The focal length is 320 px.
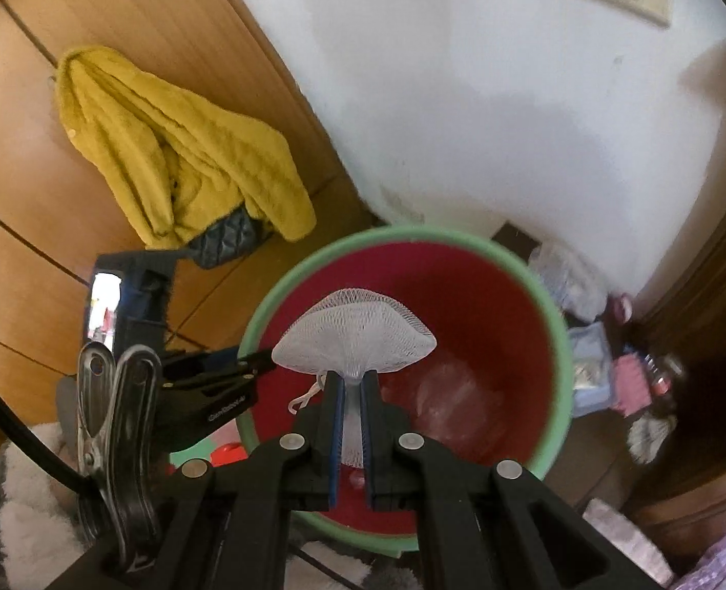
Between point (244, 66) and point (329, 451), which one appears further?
point (244, 66)

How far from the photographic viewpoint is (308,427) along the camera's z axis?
0.090 meters

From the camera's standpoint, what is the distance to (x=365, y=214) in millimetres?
1309

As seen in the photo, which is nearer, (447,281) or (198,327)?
(447,281)

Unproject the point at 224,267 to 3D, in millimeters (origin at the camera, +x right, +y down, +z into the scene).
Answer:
(-440, -87, 934)

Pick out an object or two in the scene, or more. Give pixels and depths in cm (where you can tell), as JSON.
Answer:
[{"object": "yellow garment", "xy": [174, 144], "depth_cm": 54.9}, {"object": "wooden wardrobe", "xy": [11, 185]}, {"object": "white foam net sleeve", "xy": [354, 333]}]

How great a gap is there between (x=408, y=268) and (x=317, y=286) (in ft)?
0.270

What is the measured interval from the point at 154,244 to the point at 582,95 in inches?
33.07

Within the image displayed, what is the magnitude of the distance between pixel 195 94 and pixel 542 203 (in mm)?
715

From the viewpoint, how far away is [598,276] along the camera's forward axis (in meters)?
0.375

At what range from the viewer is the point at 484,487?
6.4 centimetres

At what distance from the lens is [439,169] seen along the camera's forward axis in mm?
569

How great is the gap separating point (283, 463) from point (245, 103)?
2.809ft

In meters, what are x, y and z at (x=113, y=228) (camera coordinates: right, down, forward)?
(-0.633, -0.171, 0.606)

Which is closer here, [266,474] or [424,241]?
[266,474]

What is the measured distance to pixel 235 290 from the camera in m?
1.013

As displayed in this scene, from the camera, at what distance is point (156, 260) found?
0.419 feet

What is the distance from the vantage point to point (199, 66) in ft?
1.712
